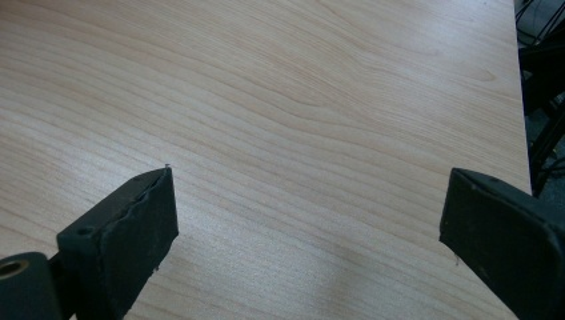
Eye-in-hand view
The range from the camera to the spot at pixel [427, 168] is 15.6 centimeters.
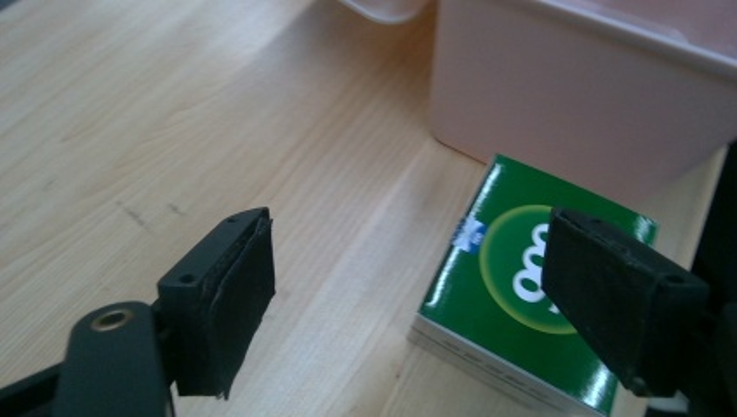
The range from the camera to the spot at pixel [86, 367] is 5.3 centimeters.
